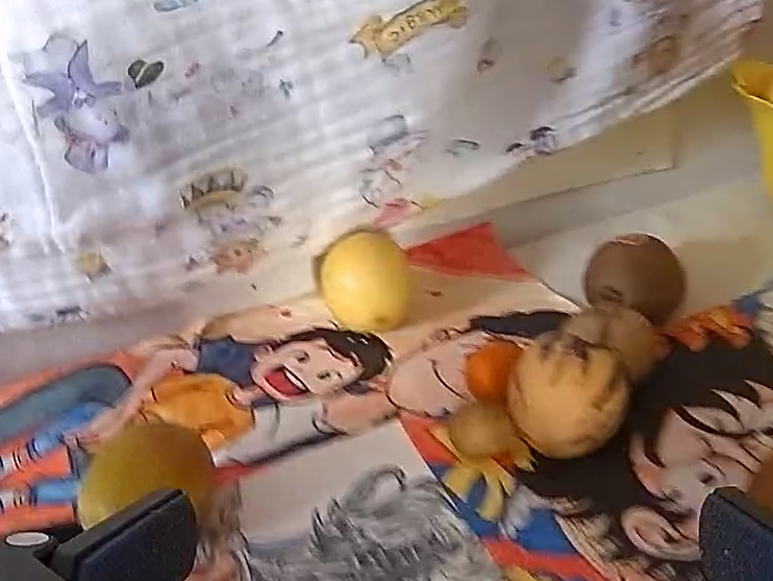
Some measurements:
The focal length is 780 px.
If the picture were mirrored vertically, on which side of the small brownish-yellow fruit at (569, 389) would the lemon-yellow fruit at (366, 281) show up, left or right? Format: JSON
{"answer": "left"}
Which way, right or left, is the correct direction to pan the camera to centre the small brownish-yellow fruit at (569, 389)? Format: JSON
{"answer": "right"}
